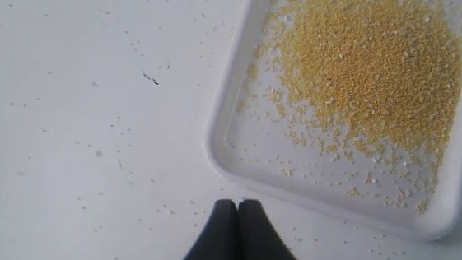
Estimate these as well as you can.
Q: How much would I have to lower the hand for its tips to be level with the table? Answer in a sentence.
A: The tool tip's height over the table is 6.9 in.
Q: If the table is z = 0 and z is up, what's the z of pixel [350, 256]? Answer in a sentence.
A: Measured up from the table, pixel [350, 256] is at 0.0 in.
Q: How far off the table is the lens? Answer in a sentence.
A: The camera is 11.7 in above the table.
